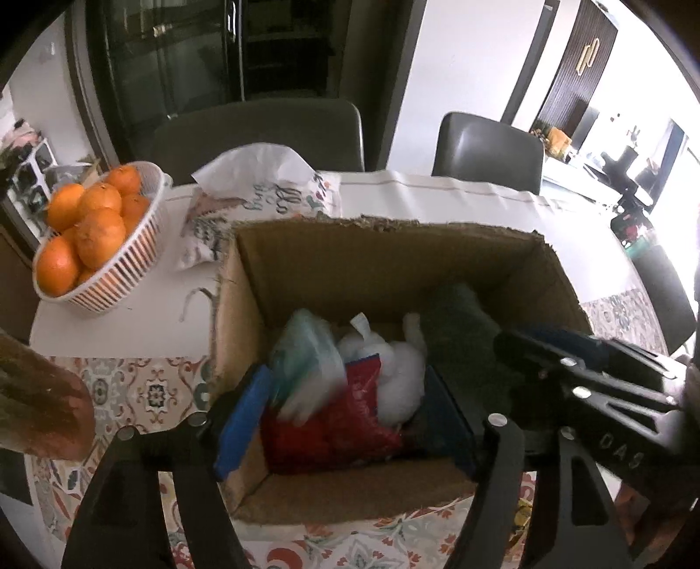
[request] Is the camera closer to the printed tissue pouch at (259, 192) than to the table at (459, 197)? True or false?
[reply] True
[request] What's the depth to the spot at (519, 135)? (in centimetres) Just the number.
[reply] 47.5
[request] Find the distance between the blurry teal tissue pack at (306, 367) and the camera. (in centimetres) Just the number.
[reply] 16.4
[request] Which lies at the greater depth: the spot at (503, 342) or the red bag at (332, 424)?
[reply] red bag at (332, 424)
[request] how far past the open brown cardboard box at (386, 258) is the spot at (168, 307), depth-wise
(in centimetres) Just the number.
[reply] 9.1
[request] For this image, determine the depth of the spot at (128, 260). (in centimetres) Just the number.
[reply] 23.8
